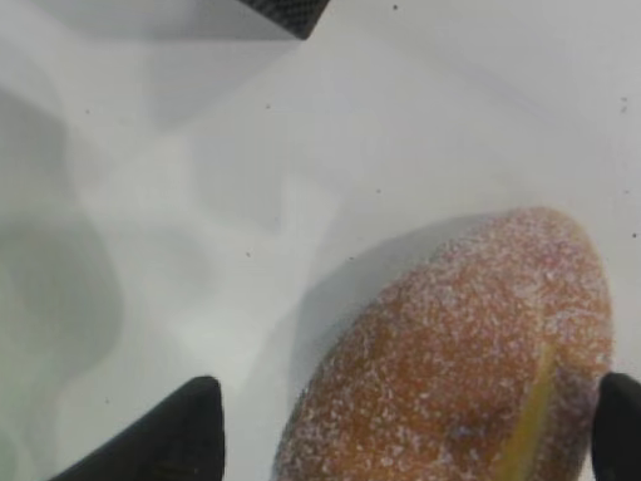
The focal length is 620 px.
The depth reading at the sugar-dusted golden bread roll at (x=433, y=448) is 12 centimetres.
